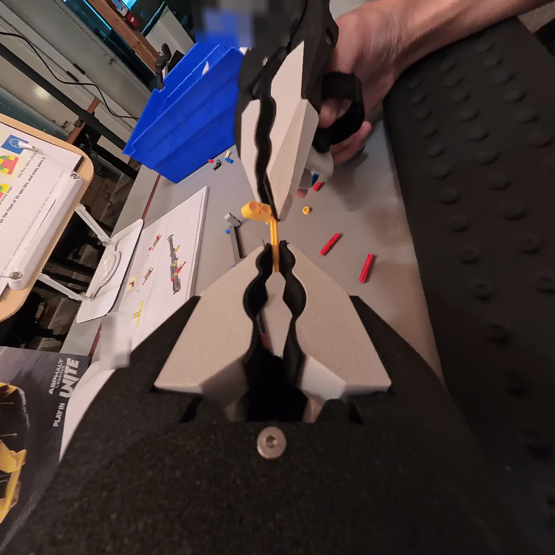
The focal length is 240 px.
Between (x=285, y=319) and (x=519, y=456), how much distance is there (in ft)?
0.496

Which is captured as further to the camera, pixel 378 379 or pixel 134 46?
pixel 134 46

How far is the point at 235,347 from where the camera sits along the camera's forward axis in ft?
0.246

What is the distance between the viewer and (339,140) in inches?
6.77

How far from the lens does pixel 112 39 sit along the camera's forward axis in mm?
4168

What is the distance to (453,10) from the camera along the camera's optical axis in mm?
180

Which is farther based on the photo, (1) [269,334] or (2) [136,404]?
(1) [269,334]

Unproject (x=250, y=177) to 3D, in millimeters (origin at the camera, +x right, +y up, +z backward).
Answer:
(-18, 64, -155)

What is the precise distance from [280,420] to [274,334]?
0.066 meters

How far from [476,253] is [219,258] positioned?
25.5 cm

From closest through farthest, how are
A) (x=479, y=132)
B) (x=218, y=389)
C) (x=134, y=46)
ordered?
(x=218, y=389) → (x=479, y=132) → (x=134, y=46)

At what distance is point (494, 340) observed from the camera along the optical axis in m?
0.116

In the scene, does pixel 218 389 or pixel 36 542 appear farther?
pixel 218 389

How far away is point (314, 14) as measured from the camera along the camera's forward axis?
5.23 inches

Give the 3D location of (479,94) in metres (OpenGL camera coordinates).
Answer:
(0.142, 0.128, -0.169)

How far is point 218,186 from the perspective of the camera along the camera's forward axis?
38.8 cm

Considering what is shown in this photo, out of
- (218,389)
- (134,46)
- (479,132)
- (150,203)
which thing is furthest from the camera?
(134,46)

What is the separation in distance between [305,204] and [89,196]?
13.331 ft

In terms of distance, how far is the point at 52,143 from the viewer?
1.385 feet

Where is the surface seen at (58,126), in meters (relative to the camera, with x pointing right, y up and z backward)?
(-3.170, 2.168, -3.410)

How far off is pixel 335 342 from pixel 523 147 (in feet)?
0.557

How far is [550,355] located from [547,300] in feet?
0.082

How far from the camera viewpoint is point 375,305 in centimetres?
17.3
